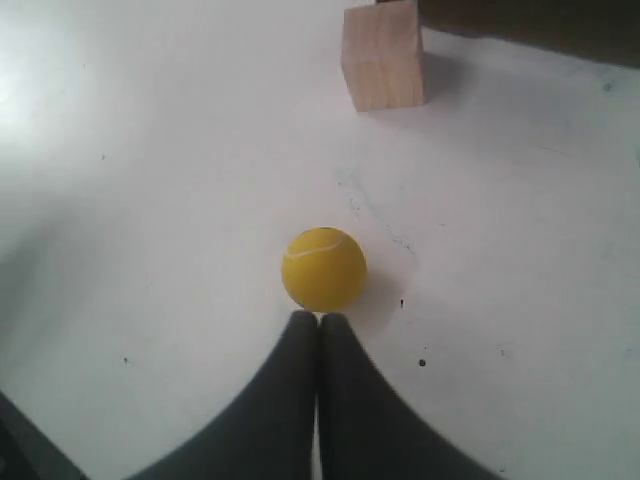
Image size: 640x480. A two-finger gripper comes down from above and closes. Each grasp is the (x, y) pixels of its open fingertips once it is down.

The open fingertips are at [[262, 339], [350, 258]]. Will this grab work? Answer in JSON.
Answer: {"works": false, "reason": "finger_hits_object"}

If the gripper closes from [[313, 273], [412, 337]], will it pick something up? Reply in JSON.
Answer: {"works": false, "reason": "finger_hits_object"}

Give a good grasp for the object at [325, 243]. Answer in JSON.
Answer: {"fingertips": [[280, 309], [373, 237]]}

